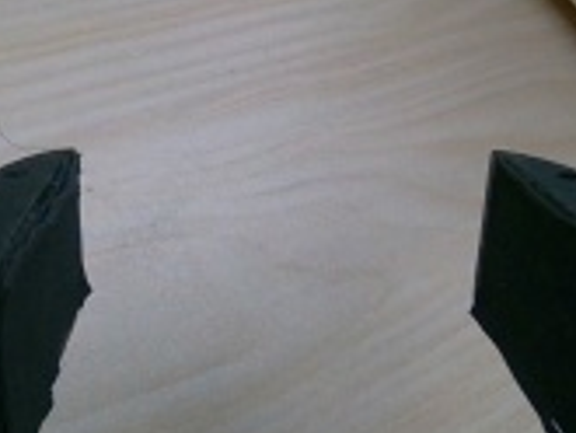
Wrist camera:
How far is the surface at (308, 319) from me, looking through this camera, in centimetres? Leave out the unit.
15

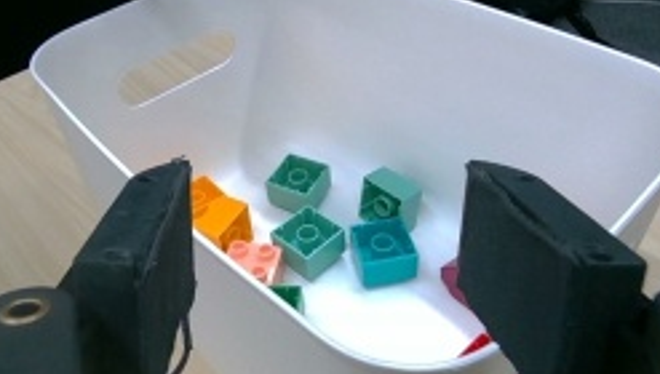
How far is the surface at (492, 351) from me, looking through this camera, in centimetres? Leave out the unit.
15

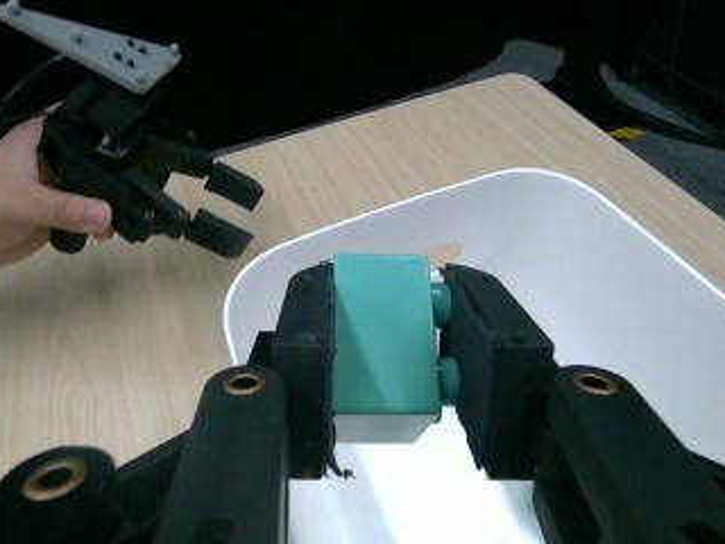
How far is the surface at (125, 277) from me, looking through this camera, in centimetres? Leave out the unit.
39

